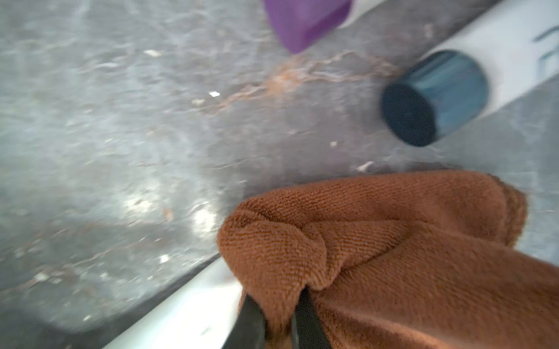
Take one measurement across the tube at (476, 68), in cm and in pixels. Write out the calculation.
Physical size: about 2.7 cm
Opposite edges: (455, 34), (501, 106)
Size in pixels = sqrt((501 - 455)^2 + (106 - 34)^2) = 85 px
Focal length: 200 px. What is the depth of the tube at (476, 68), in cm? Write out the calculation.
Distance from the camera = focal length * physical size / size in pixels = 200 * 2.7 / 85 = 6.4 cm
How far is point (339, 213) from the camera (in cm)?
9.2
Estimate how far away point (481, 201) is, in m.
0.088
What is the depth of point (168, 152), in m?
0.090
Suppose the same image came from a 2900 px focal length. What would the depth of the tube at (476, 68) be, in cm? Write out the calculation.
Distance from the camera = focal length * physical size / size in pixels = 2900 * 2.7 / 85 = 92.1 cm
